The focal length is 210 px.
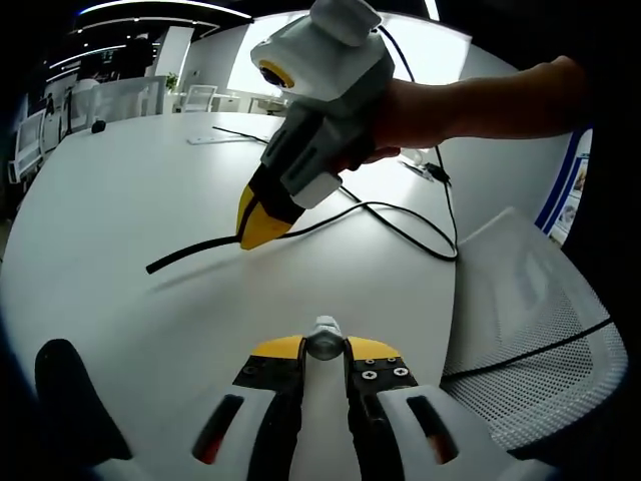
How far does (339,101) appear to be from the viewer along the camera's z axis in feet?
0.310

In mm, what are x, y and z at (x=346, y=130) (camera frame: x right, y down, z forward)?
(13, -65, 111)

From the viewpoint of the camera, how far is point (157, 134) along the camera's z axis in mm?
394

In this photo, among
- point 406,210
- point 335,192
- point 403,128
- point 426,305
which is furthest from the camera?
point 406,210

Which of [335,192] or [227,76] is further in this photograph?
[227,76]

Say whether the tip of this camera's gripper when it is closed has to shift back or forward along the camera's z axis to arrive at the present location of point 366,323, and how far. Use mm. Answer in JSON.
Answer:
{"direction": "forward", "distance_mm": 56}

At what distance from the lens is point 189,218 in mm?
200

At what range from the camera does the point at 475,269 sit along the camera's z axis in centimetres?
30.8

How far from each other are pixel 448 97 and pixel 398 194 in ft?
1.470

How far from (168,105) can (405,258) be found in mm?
3582

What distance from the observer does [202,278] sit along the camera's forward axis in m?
0.151

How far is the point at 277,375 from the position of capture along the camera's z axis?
0.068 metres

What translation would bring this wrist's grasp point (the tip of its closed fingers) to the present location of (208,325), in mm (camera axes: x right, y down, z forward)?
(-83, -1, 7)

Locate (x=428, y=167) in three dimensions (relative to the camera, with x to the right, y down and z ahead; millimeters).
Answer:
(823, -587, 1456)

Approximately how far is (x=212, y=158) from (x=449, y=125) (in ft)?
1.292

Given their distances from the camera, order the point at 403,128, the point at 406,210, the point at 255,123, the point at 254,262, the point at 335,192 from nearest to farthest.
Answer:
1. the point at 403,128
2. the point at 254,262
3. the point at 335,192
4. the point at 406,210
5. the point at 255,123

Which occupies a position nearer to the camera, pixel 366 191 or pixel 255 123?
pixel 366 191

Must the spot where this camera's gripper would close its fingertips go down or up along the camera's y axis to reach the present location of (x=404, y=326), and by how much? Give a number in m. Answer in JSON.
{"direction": "down", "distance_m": 0.021}

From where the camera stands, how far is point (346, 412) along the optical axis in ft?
0.339

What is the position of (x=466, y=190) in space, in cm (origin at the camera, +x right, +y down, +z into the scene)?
(159.7, -57.5, 193.9)

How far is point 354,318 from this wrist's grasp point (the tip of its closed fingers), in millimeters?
62

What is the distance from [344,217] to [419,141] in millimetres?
201

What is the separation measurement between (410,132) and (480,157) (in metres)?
2.457

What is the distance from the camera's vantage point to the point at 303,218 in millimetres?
276

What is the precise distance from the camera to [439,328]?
18.9 centimetres

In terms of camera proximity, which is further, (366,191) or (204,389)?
(366,191)

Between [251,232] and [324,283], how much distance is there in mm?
82
